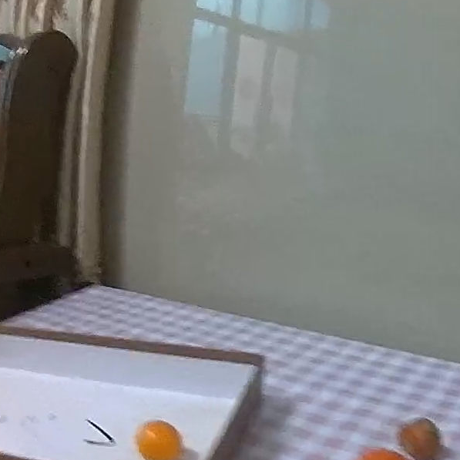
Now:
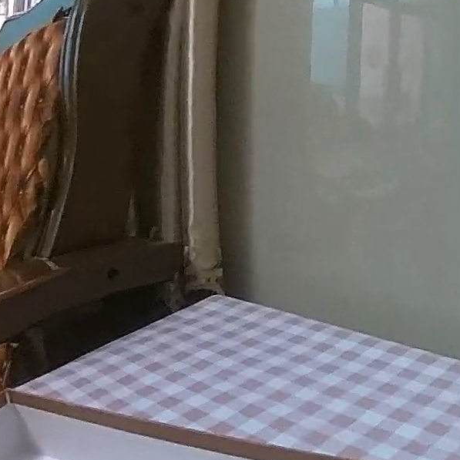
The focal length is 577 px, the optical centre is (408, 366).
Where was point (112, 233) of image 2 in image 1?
[24, 237]
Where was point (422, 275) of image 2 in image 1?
[237, 266]
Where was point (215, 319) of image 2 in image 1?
[96, 299]
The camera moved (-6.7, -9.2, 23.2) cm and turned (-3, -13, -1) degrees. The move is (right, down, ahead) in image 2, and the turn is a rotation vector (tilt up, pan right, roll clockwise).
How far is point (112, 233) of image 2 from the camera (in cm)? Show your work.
In image 1: (24, 237)
Lens distortion: too large to triangulate
Estimated depth ≈ 55.4 cm
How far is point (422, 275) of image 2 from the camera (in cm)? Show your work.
In image 1: (237, 266)
Lens distortion: too large to triangulate
Estimated depth ≈ 53.4 cm
